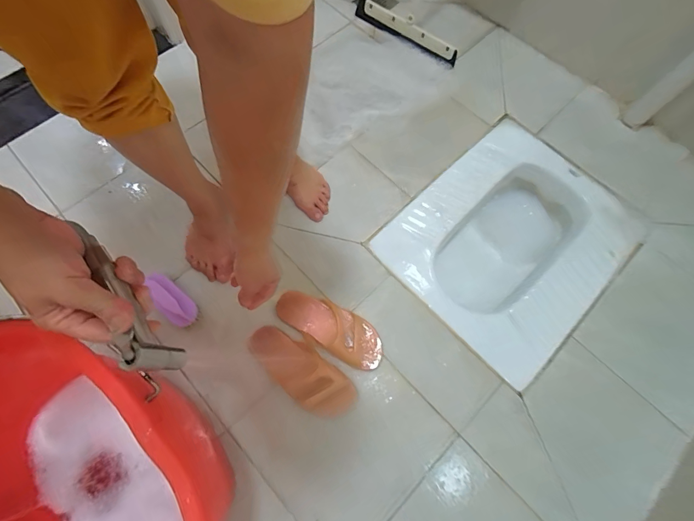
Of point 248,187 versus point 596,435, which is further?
point 596,435

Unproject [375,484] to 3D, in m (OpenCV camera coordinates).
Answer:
(0.049, 0.384, 0.573)

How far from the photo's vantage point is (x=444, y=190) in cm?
79.0

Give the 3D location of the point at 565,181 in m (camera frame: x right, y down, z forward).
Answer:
(0.526, -0.189, 0.805)

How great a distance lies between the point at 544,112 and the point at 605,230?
348 millimetres

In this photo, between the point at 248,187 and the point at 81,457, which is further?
the point at 81,457

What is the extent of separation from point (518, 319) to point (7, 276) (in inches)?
29.81

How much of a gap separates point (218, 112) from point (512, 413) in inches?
27.71

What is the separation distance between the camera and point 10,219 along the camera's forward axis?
248mm

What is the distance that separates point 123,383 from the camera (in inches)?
14.22

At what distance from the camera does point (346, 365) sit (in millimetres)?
648

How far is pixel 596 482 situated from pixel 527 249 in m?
0.478

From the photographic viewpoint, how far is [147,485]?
0.499m

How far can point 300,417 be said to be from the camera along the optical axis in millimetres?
607

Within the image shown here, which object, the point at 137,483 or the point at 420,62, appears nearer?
the point at 137,483

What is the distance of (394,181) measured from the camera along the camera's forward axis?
0.804 m

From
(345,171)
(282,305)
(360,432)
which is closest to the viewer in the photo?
(360,432)

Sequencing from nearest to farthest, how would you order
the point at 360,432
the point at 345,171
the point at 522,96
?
1. the point at 360,432
2. the point at 345,171
3. the point at 522,96

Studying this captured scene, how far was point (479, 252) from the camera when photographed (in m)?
0.896

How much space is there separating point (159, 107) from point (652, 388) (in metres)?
0.977

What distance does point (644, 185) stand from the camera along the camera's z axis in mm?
856

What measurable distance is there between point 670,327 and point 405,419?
1.738 ft

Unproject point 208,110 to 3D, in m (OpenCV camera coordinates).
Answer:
(-0.113, -0.122, 0.273)
